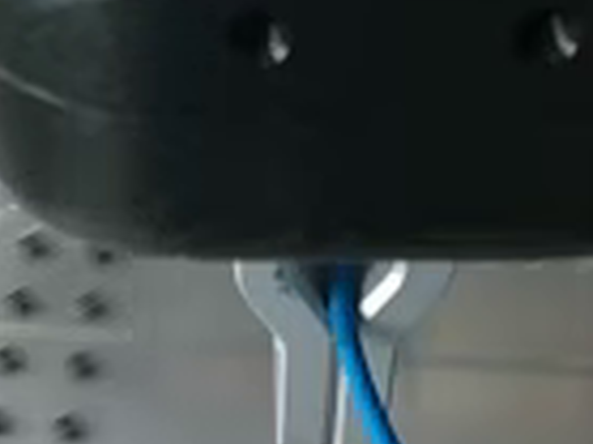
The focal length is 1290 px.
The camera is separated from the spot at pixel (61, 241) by 0.563 m.
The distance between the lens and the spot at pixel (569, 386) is 0.517 m.
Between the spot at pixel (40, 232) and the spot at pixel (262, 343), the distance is 0.114 m.
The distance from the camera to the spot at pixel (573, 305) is 0.542 m.
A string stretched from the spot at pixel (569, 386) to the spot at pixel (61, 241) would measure 0.223 m.
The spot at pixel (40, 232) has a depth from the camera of 0.565 m.
